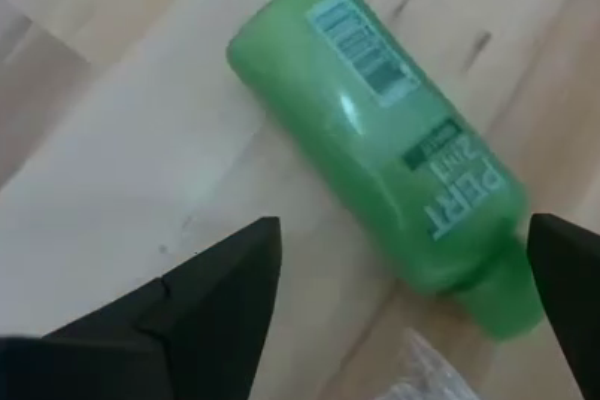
If the robot was trying to centre the cap seen at (502,297), did its aim overshoot to the left?
yes

If this photo were mirrored left-to-right, would the green bottle seen at (405,161) then appear to the right of the cap seen at (502,297)?
yes

